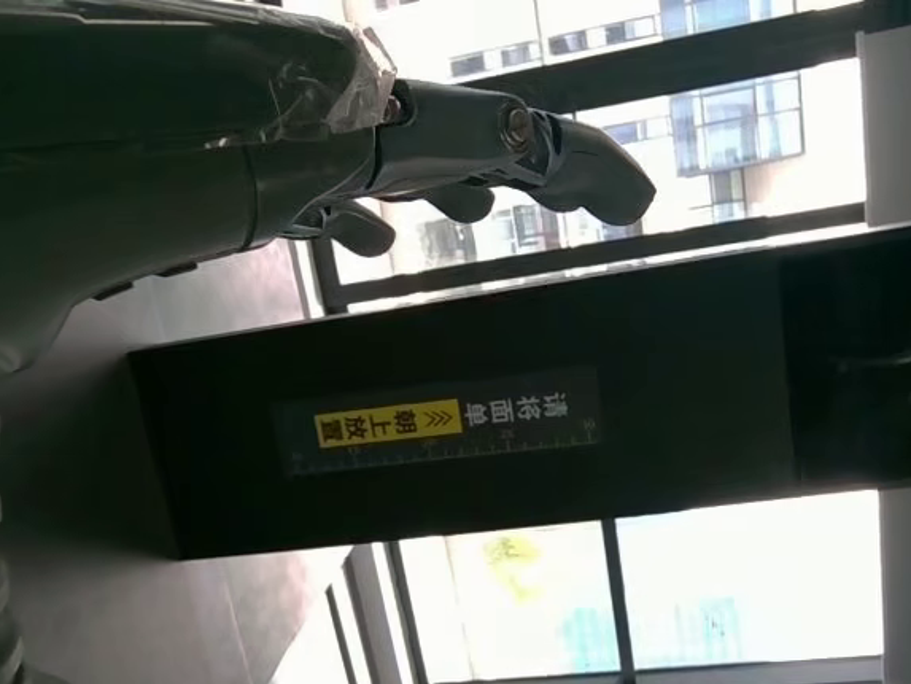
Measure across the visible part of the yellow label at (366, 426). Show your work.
Physical span ≈ 8.3 cm
Endpoints: (316, 432), (460, 415)
Apparent span = √((460 - 316)² + (432 - 415)²) = 145 px
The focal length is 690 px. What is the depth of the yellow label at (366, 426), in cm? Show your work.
Depth = focal length · physical span / apparent span = 690 · 8.3 / 145 = 39.5 cm
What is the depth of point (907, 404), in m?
0.339
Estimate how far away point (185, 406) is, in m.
0.396
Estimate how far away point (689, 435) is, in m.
0.359
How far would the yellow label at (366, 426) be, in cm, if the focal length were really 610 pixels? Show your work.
Depth = focal length · physical span / apparent span = 610 · 8.3 / 145 = 34.9 cm
